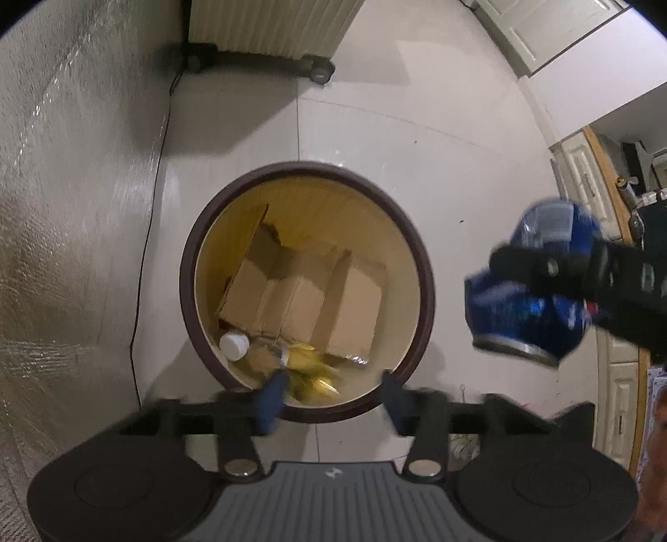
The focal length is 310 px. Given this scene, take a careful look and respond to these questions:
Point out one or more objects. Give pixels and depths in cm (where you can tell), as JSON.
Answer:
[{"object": "white-capped bottle", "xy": [235, 346], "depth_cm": 31.8}, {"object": "shiny textured wall", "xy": [61, 208]}, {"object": "crumpled gold wrapper", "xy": [310, 371]}, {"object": "round bin", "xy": [426, 266], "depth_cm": 31.9}, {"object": "can", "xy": [500, 308], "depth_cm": 13.2}, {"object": "black cable", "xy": [145, 249]}]

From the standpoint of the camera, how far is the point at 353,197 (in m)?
0.320

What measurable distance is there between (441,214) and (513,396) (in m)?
0.504

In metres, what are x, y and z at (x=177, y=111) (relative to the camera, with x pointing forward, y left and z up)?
(0.495, 0.321, 0.401)

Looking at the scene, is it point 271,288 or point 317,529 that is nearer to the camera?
point 317,529

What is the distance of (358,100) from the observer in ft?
2.170

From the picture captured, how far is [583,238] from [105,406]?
0.428m

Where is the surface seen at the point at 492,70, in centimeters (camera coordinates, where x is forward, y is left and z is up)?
(101.5, -76.3, 111.6)

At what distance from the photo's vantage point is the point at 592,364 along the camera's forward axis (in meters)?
0.898

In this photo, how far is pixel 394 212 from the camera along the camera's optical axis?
315mm

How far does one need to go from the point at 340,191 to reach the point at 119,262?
0.283m

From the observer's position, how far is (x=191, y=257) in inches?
9.32

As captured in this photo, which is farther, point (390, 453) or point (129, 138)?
point (390, 453)

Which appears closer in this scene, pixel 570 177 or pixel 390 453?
pixel 390 453

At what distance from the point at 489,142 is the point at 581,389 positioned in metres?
0.938

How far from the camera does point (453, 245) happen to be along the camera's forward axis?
0.685 metres

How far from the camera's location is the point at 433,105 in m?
0.763

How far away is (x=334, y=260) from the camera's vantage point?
0.392 metres
